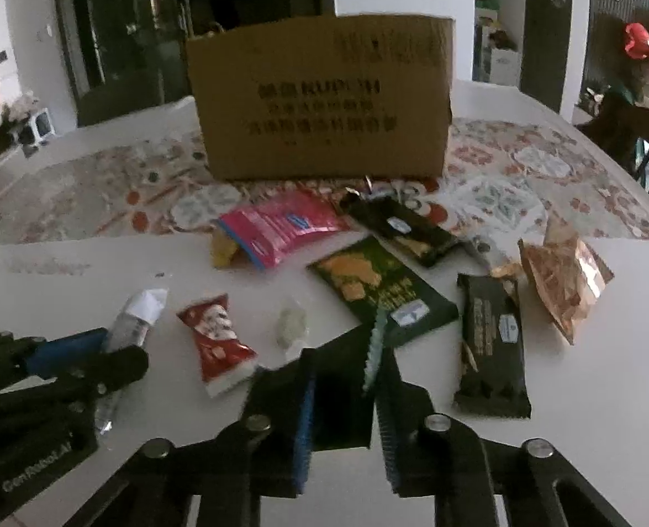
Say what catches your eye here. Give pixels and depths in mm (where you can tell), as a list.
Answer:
- cardboard box [321, 99]: 259 mm
- closed inner door [549, 8]: 1828 mm
- round white table [617, 438]

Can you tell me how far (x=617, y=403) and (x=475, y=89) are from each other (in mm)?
661

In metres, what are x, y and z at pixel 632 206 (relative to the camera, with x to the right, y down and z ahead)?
(0.331, -0.064, 0.252)

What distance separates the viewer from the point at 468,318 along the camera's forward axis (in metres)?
0.173

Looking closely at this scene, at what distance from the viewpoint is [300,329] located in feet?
0.583

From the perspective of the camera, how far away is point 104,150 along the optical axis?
1.758ft

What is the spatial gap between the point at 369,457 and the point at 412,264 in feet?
0.417

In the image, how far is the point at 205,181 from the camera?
34.9 cm

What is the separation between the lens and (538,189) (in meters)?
0.283

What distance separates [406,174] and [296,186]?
10.3 cm

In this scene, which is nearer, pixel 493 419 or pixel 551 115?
pixel 493 419

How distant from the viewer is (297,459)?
2.59 inches

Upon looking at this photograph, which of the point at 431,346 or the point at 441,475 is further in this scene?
the point at 431,346

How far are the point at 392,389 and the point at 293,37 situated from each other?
0.256 meters

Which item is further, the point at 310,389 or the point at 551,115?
the point at 551,115

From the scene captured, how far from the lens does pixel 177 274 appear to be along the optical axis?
23.7 cm

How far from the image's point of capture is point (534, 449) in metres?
0.060

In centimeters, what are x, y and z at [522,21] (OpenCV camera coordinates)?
(192.0, -244.9, 232.3)
